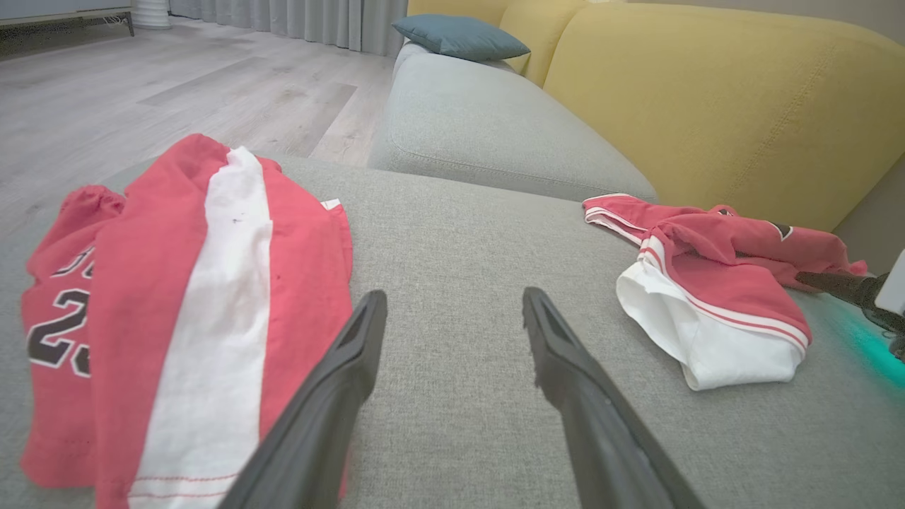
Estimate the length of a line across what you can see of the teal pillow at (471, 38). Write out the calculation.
True size: about 64.9 cm
Edge pixels: (393, 23), (529, 50)
Apparent size = sqrt((529 - 393)^2 + (50 - 23)^2) = 139 px
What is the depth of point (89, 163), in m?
0.90
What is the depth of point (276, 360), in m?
0.15
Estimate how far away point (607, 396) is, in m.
0.07
